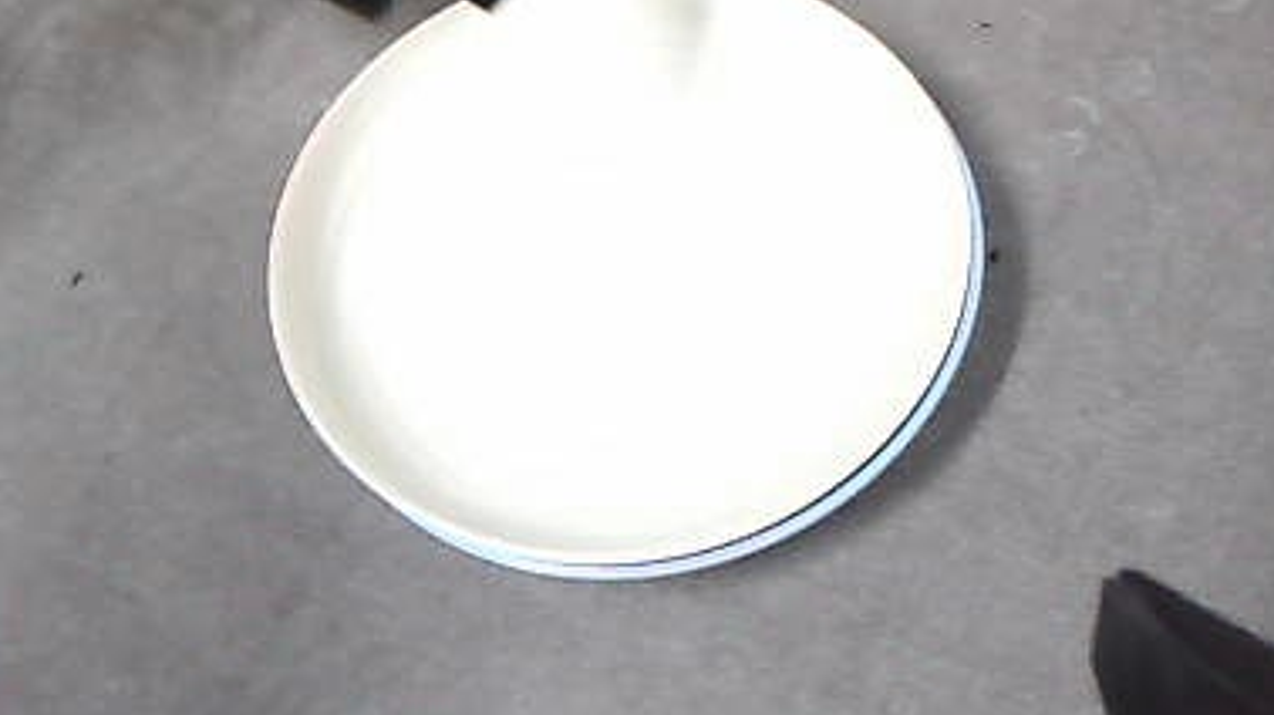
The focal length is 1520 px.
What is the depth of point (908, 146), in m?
0.443
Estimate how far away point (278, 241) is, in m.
0.474
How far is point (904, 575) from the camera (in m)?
0.400
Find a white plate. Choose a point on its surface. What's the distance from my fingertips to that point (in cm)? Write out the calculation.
Where the fingertips would meet: pixel (547, 623), depth ≈ 12.3 cm
White plate: pixel (625, 247), depth ≈ 46.9 cm
Forward = object depth - fingertip depth = 46.9 - 12.3 = 34.6 cm
Right of the fingertips ≈ 2.7 cm
Down from the fingertips ≈ -3.3 cm
Straight-line distance = sqrt(forward^2 + right^2 + down^2) = sqrt(34.6^2 + 2.7^2 + (-3.3)^2) = 34.9 cm
